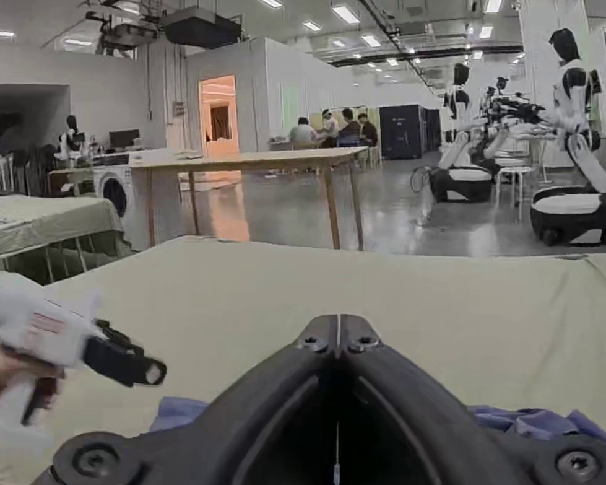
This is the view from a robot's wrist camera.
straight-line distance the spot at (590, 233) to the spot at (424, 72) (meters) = 7.2
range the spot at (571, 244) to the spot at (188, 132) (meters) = 8.0
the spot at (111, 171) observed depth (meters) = 2.7
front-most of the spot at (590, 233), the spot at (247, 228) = spot at (590, 233)
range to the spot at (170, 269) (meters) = 1.2
